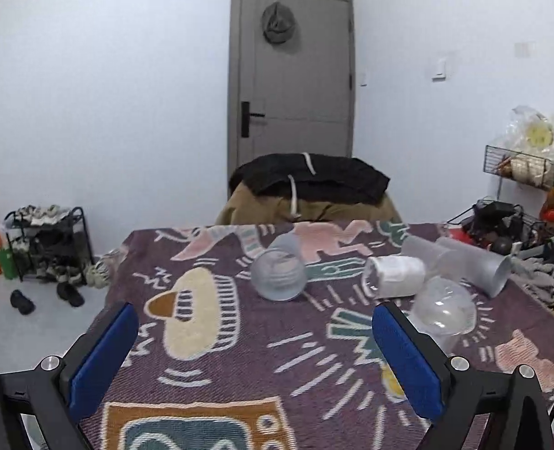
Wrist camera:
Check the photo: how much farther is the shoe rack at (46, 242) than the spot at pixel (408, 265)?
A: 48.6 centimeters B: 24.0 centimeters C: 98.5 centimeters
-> C
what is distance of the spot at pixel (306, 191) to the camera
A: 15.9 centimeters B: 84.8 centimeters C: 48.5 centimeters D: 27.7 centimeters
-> B
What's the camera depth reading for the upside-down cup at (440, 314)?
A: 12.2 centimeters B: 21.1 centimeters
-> B
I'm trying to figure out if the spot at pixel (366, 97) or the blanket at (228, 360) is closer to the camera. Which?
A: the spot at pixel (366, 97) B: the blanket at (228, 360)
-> B
